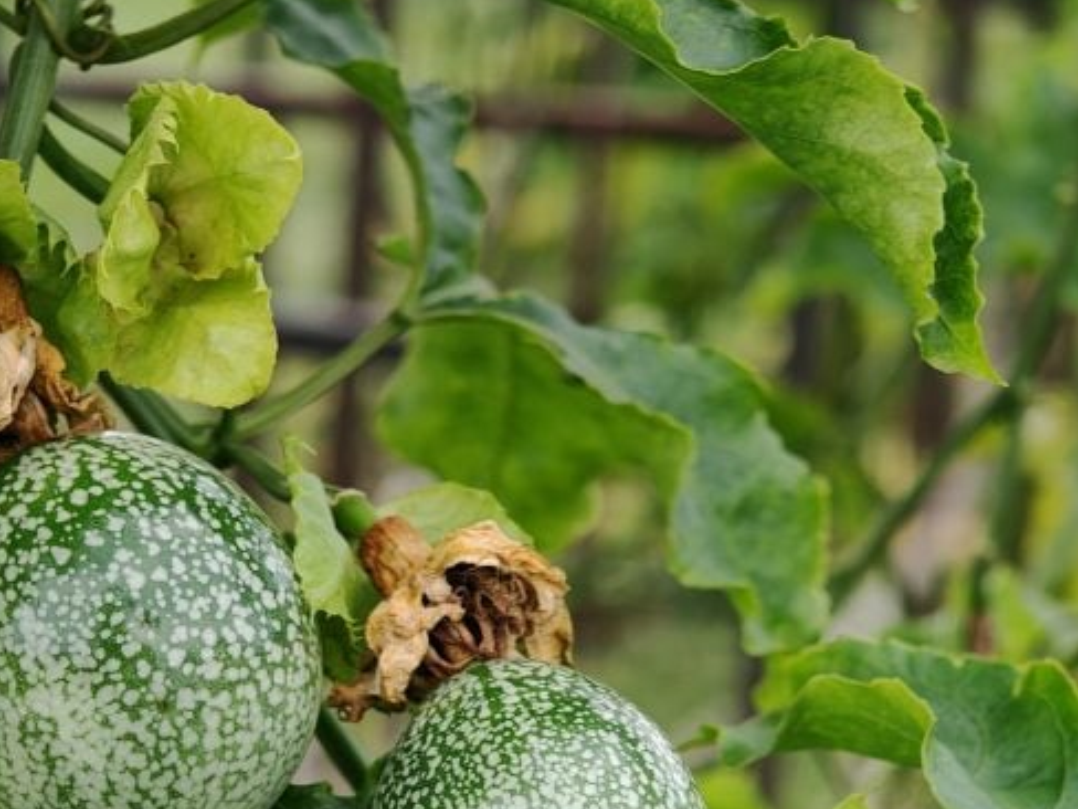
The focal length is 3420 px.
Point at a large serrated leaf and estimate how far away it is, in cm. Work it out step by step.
Pixel: (610, 429)
Opposite edges: (416, 341), (822, 553)
Span in the image = √((822 − 416)² + (553 − 341)²) = 458 px
Real span ≈ 7.5 cm
Depth = focal length × real span / span in the image = 3420 × 7.5 / 458 = 56.0 cm
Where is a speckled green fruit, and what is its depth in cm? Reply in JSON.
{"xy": [113, 655], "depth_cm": 42.2}
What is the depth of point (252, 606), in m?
0.432
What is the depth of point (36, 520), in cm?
42.7
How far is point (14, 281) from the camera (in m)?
0.438
